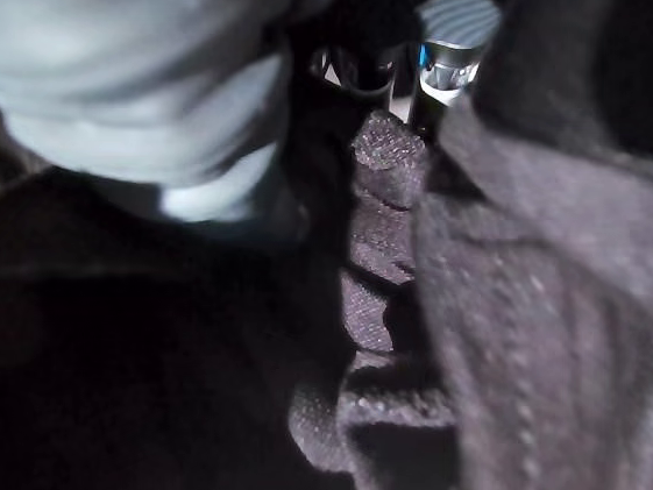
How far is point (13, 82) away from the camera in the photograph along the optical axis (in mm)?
66

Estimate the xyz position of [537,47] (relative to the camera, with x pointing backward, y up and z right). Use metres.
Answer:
(-0.052, 0.027, 0.029)

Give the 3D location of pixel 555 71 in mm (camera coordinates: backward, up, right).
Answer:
(-51, 23, 31)

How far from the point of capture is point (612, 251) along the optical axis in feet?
0.16

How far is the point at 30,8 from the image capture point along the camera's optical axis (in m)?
0.06

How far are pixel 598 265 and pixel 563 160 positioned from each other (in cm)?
1.5

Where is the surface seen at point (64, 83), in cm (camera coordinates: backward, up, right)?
(-6.8, 3.0, -4.9)

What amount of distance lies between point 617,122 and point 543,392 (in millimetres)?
38

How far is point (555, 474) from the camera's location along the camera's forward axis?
0.181ft

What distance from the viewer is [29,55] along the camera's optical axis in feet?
0.22

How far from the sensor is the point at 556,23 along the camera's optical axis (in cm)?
5.1

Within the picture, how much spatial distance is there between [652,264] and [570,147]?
0.02 m

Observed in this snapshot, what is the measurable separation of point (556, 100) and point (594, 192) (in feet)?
0.04

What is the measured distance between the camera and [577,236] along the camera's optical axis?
0.05 meters

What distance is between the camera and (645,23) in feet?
0.15

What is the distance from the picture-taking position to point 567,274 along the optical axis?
0.177 feet
